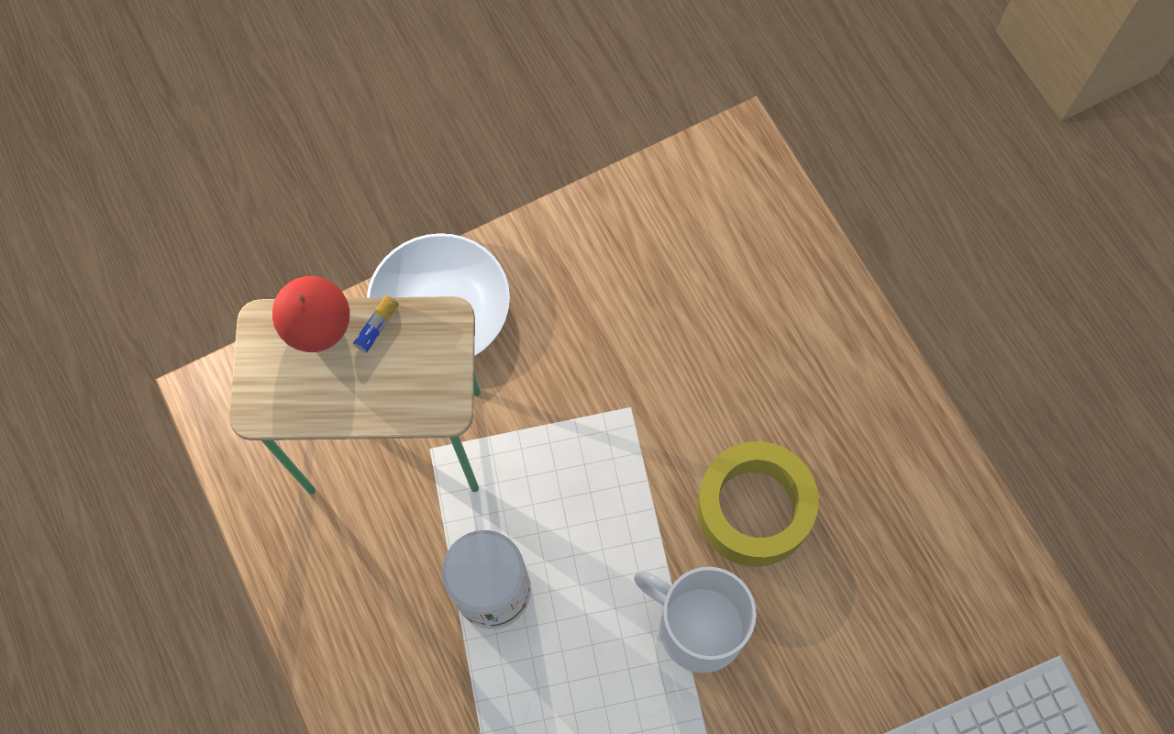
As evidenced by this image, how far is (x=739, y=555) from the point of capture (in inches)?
49.86

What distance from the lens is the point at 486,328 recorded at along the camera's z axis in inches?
54.01

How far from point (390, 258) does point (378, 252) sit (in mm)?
1085

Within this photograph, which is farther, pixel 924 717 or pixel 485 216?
pixel 485 216

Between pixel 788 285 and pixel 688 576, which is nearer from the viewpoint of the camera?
pixel 688 576

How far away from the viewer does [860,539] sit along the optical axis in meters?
1.308

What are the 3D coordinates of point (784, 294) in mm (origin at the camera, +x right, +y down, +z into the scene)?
(205, -75, 1393)

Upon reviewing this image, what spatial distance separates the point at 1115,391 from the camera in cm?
233.5

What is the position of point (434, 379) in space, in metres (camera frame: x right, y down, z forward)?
(-0.128, 0.010, 1.126)

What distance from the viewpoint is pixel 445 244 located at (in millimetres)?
1392

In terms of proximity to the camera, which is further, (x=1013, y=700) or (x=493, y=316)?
(x=493, y=316)

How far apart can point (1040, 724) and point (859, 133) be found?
149.1cm

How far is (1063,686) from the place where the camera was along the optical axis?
1.245m

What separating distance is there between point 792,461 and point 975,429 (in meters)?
1.136

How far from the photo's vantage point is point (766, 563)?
1.291 meters

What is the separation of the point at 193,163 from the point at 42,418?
54.4 centimetres

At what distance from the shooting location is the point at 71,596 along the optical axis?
2.250 m
